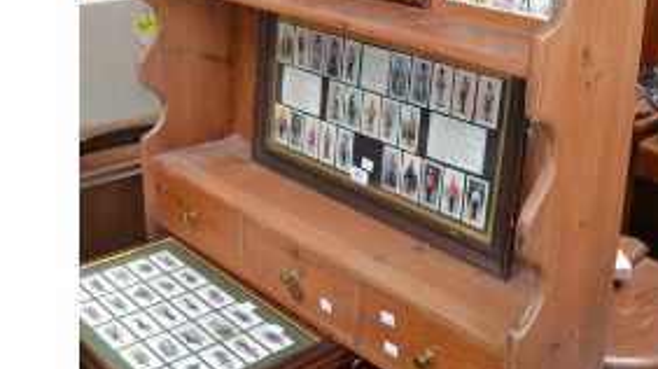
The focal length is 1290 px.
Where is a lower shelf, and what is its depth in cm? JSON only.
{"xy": [348, 276], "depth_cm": 178.1}
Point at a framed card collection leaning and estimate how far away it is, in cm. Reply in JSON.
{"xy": [395, 134], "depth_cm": 187.8}
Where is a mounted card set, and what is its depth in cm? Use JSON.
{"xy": [199, 353], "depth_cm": 183.9}
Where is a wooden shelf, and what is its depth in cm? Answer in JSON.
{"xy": [358, 15], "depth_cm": 171.7}
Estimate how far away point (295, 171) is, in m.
2.05
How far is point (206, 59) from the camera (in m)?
2.20
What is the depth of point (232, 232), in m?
2.00
